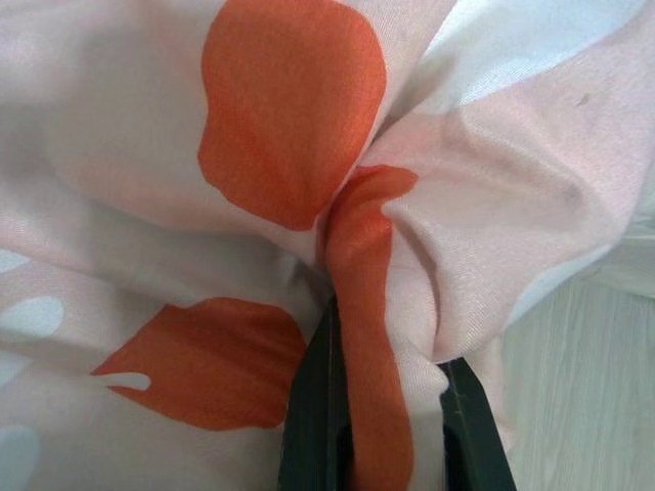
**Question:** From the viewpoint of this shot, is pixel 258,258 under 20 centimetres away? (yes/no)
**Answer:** yes

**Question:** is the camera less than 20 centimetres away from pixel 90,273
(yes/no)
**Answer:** yes

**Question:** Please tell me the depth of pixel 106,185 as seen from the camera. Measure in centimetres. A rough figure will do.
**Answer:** 8 centimetres

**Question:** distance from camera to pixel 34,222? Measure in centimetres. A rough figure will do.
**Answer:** 8 centimetres

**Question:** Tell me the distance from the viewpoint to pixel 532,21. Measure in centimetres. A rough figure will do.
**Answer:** 8 centimetres

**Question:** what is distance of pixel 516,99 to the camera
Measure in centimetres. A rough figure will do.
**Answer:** 8 centimetres

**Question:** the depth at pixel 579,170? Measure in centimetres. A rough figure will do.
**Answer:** 8 centimetres

